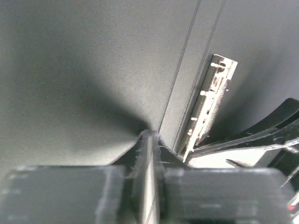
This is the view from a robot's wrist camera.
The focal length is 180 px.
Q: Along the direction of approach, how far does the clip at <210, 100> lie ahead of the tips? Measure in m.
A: 0.023 metres
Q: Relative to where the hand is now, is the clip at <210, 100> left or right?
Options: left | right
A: right
